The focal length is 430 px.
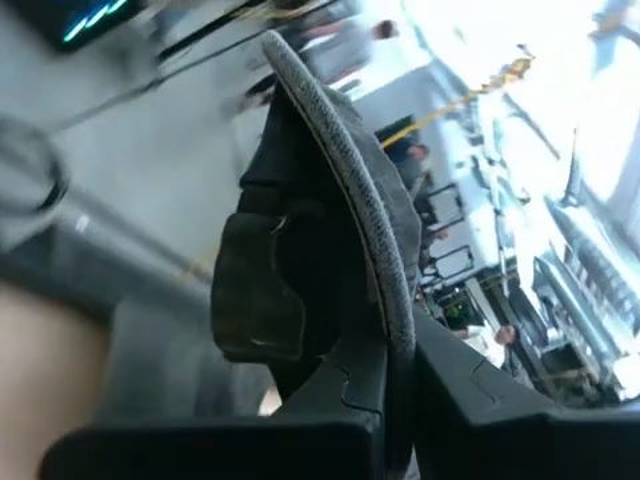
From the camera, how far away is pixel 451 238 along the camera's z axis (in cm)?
481.5

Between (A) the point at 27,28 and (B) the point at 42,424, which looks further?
(A) the point at 27,28

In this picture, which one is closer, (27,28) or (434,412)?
(434,412)

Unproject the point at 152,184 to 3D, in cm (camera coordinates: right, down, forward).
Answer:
(-85.5, -28.4, 226.8)

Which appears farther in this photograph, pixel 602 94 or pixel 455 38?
pixel 455 38

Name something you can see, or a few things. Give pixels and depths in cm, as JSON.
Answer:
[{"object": "dark grey hat", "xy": [384, 314], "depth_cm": 8.2}]

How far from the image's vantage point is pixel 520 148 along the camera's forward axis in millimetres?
4486

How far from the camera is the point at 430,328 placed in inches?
3.46

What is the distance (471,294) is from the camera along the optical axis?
15.779 feet

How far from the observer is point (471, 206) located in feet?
15.496

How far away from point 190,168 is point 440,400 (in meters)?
2.878

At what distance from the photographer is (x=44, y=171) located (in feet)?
5.281

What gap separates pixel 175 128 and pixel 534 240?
12.492ft

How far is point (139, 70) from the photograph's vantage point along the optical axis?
102.24 inches

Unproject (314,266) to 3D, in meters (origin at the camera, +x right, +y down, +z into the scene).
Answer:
(-0.001, 0.006, 0.105)

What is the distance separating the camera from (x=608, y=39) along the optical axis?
3185 mm

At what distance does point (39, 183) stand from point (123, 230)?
15.57 inches

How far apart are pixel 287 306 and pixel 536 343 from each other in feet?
17.079
